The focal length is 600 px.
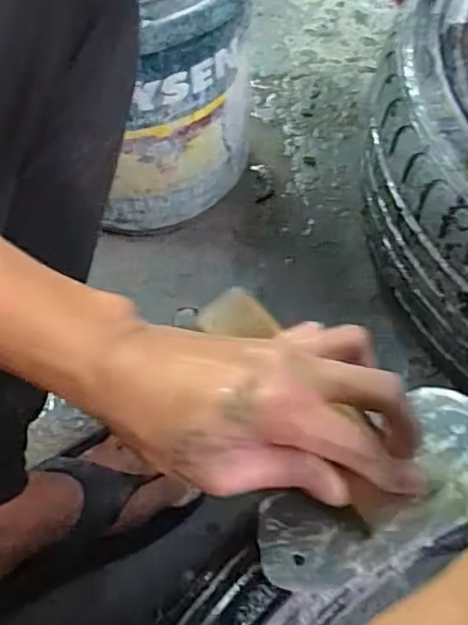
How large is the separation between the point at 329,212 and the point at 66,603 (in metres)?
0.491

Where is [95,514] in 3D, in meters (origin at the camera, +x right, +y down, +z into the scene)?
(-0.115, 0.167, 0.514)

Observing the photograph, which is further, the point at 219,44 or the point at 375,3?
the point at 375,3

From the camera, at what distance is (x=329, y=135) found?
797mm

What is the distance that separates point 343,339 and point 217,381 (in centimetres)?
7.4

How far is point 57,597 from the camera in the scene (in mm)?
526

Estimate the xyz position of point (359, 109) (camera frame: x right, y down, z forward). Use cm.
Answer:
(17.3, -28.0, 81.0)

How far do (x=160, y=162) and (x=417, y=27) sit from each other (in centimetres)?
27.7

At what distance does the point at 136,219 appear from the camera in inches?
27.14

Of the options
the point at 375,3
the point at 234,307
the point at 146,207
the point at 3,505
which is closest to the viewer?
the point at 234,307

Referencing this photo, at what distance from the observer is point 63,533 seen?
1.594 feet

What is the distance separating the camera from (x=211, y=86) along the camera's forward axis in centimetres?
56.3

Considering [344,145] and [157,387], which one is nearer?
[157,387]

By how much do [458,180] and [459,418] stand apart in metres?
0.202

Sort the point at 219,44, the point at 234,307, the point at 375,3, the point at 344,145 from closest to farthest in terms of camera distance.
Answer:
the point at 234,307, the point at 219,44, the point at 344,145, the point at 375,3

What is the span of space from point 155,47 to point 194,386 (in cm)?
32.5

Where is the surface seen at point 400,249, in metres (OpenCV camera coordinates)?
(0.152, -0.058, 0.546)

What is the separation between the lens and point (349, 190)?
2.438 feet

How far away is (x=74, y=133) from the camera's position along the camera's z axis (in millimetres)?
386

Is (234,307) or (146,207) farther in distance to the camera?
(146,207)

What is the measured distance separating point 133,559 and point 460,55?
53.7cm

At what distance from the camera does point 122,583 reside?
1.764 ft

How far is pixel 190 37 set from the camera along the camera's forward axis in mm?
486
